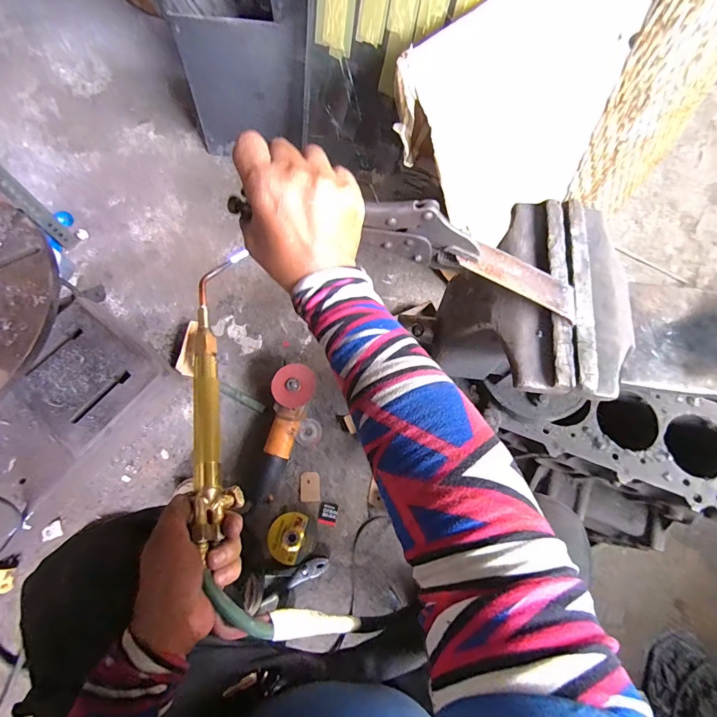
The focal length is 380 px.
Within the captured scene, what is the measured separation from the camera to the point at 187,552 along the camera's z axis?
0.333 meters

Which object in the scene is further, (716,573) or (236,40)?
(236,40)

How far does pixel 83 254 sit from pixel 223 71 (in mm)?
593

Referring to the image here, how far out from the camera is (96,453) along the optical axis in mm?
810

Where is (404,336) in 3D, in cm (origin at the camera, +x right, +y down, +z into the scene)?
(3.2, -1.5, 26.4)

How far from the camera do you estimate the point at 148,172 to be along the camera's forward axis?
110.6 centimetres

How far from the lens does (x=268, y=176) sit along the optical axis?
267mm

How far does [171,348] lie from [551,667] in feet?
3.206

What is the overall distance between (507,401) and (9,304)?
693mm

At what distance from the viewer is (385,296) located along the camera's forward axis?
98.5cm

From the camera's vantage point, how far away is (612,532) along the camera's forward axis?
2.131ft

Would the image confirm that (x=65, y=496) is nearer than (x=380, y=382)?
No

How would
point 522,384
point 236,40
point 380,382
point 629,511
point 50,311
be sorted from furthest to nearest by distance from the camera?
point 236,40, point 629,511, point 50,311, point 522,384, point 380,382

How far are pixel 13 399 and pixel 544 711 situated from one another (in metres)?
1.013

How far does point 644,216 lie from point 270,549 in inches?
52.09

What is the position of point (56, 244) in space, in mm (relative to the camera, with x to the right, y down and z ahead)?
(-785, -296, 992)

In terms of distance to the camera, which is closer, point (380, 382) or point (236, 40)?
point (380, 382)

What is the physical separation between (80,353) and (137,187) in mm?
530

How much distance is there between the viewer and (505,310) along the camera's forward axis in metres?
0.364

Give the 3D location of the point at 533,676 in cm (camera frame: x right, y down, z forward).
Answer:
(6.5, 11.7, 14.0)

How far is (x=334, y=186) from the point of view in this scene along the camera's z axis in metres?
0.273

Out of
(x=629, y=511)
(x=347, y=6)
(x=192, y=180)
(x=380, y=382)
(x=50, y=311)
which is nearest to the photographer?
(x=380, y=382)

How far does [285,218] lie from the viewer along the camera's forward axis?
275 millimetres
